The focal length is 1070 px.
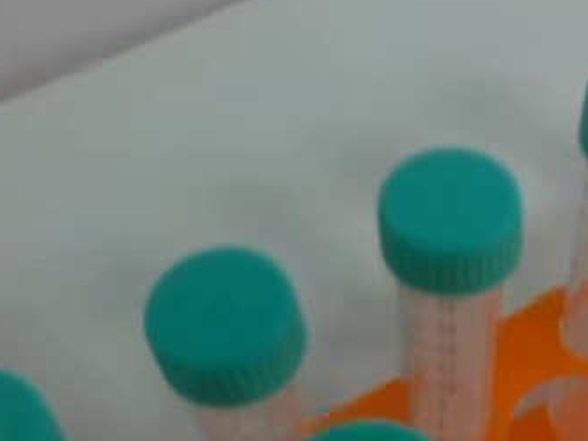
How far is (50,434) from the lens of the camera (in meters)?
0.14

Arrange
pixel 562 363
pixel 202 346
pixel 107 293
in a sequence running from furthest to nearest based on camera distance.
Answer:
pixel 107 293 > pixel 562 363 > pixel 202 346

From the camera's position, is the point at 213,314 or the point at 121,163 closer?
the point at 213,314

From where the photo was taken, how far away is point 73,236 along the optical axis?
0.31 m

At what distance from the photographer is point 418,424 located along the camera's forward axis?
0.19 meters

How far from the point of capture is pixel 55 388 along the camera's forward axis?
27.6 centimetres

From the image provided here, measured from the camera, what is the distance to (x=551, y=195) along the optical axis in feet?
1.00

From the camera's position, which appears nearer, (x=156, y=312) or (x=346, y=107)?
(x=156, y=312)

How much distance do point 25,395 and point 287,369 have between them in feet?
0.11

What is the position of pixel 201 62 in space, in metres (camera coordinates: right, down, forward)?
(-0.030, -0.050, 0.348)

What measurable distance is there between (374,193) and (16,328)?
0.10 m

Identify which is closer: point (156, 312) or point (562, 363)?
point (156, 312)

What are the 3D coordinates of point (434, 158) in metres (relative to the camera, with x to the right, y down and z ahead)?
(0.020, -0.009, 0.154)

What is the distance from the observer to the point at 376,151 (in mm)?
320

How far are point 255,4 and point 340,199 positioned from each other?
0.288 ft

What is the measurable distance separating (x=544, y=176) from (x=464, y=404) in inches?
5.57

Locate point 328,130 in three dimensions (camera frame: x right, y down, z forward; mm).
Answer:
(10, -27, 327)

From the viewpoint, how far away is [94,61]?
35.1 cm

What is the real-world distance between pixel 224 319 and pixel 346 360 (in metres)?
0.14

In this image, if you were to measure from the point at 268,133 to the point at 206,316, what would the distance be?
0.19 meters

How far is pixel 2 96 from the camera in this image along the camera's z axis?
13.34 inches

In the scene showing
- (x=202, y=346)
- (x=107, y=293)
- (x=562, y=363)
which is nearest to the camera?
(x=202, y=346)

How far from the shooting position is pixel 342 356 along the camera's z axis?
10.96 inches
